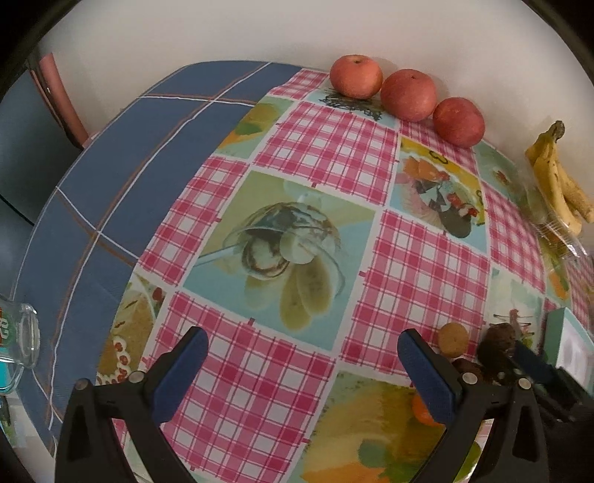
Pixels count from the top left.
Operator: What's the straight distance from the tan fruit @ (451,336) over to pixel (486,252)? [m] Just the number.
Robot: 0.105
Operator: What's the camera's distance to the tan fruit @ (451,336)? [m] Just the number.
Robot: 0.127
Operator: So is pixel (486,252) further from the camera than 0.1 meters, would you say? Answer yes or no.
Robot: yes
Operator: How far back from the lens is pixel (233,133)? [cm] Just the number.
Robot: 20.6
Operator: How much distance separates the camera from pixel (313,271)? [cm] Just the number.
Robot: 15.9
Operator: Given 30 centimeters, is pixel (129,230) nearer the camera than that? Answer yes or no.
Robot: yes
